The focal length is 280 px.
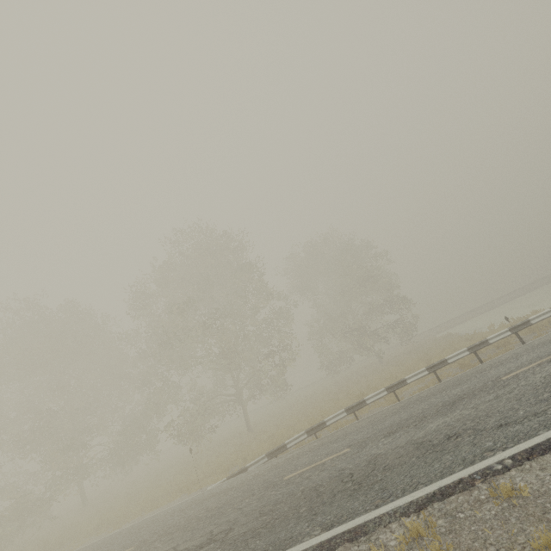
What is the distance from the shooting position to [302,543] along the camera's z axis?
5.15 m

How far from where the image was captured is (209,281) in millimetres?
22094

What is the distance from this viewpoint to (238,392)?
24.0m

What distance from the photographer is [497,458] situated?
503 centimetres

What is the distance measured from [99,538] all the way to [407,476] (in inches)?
605

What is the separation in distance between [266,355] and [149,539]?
14557 millimetres

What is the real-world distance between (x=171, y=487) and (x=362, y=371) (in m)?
21.7

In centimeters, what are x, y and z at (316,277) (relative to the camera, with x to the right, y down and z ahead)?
(499, 26, 3359)

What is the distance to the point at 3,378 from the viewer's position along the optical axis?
2333 cm

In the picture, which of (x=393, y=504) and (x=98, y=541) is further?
(x=98, y=541)

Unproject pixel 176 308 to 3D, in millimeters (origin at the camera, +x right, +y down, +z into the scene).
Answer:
(-6782, 2280, 18953)

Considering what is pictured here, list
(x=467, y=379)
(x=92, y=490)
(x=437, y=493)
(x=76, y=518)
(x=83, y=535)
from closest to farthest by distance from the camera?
(x=437, y=493) → (x=467, y=379) → (x=83, y=535) → (x=76, y=518) → (x=92, y=490)

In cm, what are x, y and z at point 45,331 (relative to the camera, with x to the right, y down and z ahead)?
(-2042, 492, 2442)

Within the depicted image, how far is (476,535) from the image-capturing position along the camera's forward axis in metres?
3.85

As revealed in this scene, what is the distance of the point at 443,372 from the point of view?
44.4 feet

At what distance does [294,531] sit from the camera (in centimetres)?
560

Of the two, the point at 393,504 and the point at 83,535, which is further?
the point at 83,535

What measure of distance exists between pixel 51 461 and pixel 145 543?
53.1 feet

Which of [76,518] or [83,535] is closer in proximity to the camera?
[83,535]

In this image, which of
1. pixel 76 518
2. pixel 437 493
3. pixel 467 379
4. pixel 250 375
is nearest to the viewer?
pixel 437 493

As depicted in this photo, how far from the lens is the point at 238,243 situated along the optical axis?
2616 cm

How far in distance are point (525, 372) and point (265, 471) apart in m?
9.26
